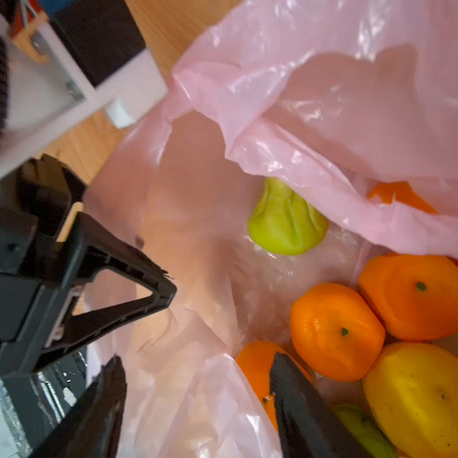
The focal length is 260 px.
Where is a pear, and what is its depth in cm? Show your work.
Location: (286, 226)
Opposite edges: (257, 202), (312, 248)
Size in the image = √((312 - 257)² + (248 - 202)²) = 72 px
Physical size ≈ 6.0 cm
Distance from the camera = focal length × physical size / size in the image = 260 × 6.0 / 72 = 21.7 cm
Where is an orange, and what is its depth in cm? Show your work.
Location: (336, 328)
Opposite edges: (304, 360), (368, 306)
Size in the image = √((368 - 304)² + (360 - 306)²) = 84 px
Physical size ≈ 6.3 cm
Distance from the camera = focal length × physical size / size in the image = 260 × 6.3 / 84 = 19.5 cm
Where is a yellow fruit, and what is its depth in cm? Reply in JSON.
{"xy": [428, 400], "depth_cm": 16.1}
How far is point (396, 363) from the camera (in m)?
0.180
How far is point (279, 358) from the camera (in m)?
0.090
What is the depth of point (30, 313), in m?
0.114
